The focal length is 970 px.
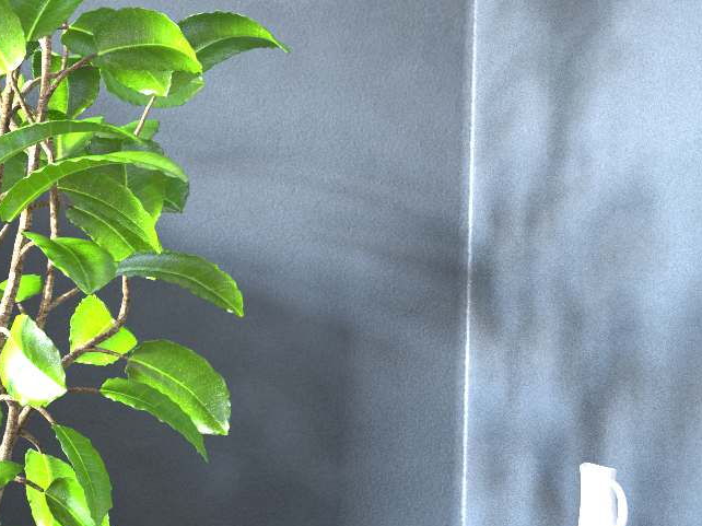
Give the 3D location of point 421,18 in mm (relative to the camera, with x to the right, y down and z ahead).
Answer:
(178, -620, 2445)

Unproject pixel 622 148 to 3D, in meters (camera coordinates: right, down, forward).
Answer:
(0.50, -0.21, 1.80)

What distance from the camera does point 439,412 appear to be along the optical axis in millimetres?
2302

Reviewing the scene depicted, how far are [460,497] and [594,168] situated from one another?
85 centimetres

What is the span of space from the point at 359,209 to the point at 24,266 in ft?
2.55

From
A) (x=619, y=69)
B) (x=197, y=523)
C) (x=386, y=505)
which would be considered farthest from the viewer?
(x=386, y=505)

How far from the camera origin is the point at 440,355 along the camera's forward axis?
2.32 metres

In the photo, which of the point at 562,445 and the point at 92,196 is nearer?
the point at 92,196

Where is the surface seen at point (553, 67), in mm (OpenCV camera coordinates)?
(431, -417, 2073)

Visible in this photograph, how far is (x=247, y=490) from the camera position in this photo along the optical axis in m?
2.13

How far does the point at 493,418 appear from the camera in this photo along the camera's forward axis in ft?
7.17

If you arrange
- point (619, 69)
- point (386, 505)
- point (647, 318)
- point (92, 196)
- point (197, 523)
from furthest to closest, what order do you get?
1. point (386, 505)
2. point (197, 523)
3. point (619, 69)
4. point (647, 318)
5. point (92, 196)

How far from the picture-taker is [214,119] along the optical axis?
7.34 feet

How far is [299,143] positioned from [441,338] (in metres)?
0.57

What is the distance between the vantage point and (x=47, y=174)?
3.47 ft

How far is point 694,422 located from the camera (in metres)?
1.54

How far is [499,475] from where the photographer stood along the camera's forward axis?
214 centimetres

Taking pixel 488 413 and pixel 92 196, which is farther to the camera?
pixel 488 413

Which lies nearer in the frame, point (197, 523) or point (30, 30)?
point (30, 30)

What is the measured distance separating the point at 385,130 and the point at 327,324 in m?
0.50

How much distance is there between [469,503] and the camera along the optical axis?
7.42 ft

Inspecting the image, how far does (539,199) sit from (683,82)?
0.49 m

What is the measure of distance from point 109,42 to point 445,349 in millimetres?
1247
